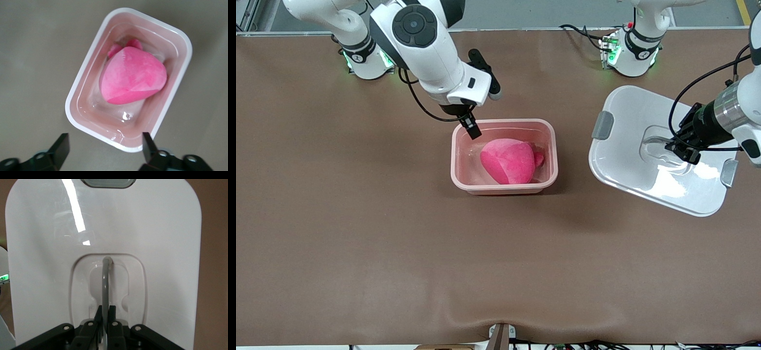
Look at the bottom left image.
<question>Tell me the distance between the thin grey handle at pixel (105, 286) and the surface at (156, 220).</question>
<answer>about 96 mm</answer>
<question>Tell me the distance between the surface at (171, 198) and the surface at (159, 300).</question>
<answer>about 120 mm</answer>
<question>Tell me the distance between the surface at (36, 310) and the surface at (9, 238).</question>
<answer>about 89 mm</answer>
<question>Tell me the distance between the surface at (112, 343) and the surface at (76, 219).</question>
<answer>about 131 mm</answer>
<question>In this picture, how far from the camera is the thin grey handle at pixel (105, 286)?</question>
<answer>about 153 mm</answer>
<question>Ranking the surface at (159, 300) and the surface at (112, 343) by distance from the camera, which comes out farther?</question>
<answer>the surface at (159, 300)</answer>
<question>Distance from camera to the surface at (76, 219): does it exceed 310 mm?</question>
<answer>no</answer>
